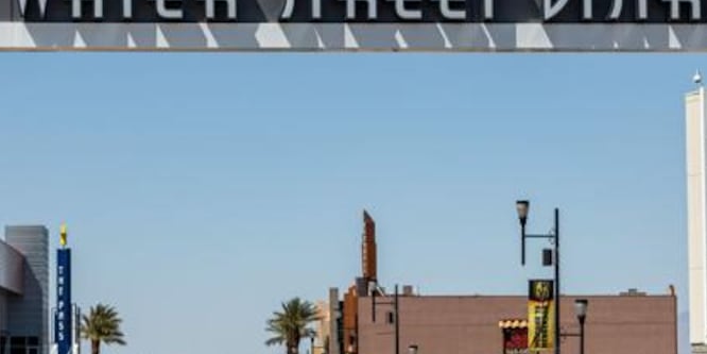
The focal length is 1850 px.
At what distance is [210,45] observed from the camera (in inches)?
1131

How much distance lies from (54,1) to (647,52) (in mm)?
9316

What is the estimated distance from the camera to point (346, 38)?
28867 mm

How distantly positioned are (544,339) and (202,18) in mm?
36648

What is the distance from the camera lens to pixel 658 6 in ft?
96.2

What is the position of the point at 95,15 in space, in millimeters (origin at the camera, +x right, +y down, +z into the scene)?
(-3935, -2457, 28393)

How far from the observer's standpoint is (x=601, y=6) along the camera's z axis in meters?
29.3

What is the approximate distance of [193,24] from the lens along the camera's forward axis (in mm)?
28669

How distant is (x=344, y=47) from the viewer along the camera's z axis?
28.9 m

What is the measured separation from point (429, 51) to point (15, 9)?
637cm

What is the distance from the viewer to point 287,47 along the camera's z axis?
28723 millimetres

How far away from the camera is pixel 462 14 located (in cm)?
2880

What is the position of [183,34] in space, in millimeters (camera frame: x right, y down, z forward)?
(-2627, -2194, 28703)

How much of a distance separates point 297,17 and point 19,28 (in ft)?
13.9

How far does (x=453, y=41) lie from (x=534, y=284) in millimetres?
35854

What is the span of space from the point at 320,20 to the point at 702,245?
4750 centimetres

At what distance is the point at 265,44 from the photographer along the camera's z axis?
1131 inches

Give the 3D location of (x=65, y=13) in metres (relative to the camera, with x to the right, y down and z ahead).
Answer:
(-4.39, -2.49, 28.44)
